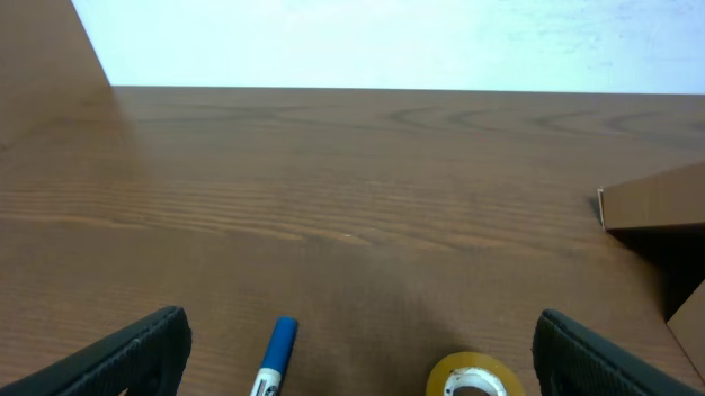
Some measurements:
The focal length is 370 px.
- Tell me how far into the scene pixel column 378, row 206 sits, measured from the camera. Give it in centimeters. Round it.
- 37 centimeters
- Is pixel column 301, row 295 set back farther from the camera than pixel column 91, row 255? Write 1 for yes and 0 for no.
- 0
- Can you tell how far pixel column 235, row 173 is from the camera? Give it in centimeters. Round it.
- 42 centimeters
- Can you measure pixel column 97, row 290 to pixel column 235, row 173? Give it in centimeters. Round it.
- 18 centimeters
